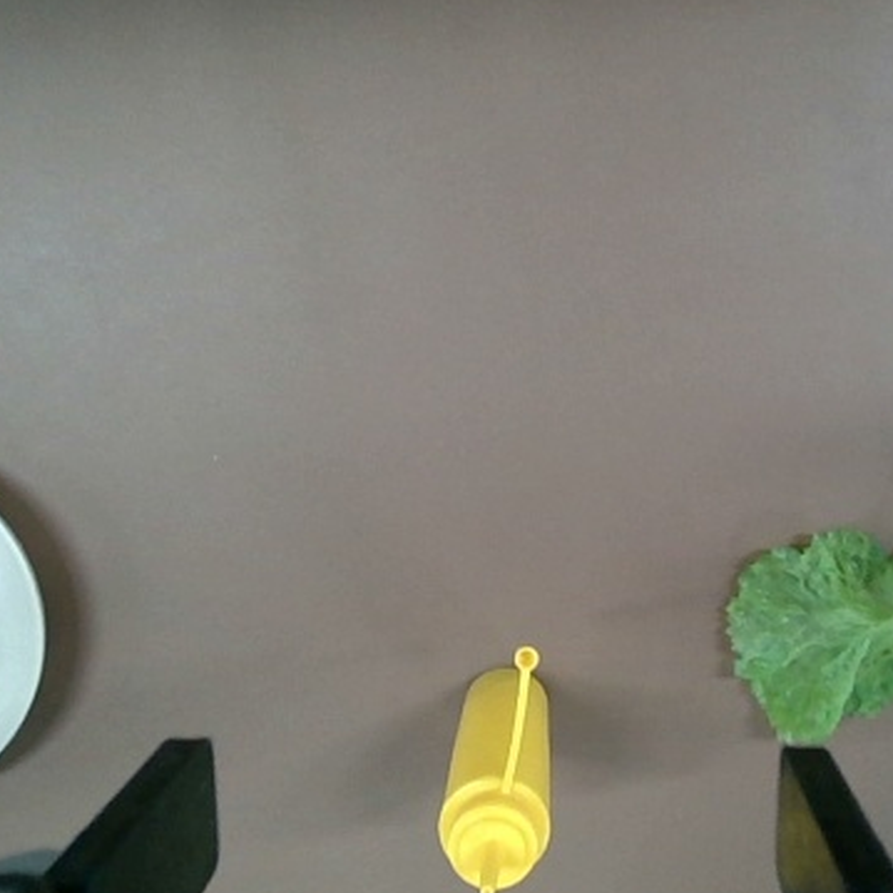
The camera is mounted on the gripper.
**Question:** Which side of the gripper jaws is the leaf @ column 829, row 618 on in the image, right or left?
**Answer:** right

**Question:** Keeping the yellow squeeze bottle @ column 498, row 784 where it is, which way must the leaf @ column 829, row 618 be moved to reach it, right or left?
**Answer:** left

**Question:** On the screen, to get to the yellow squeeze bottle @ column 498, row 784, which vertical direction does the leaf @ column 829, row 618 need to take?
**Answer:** down

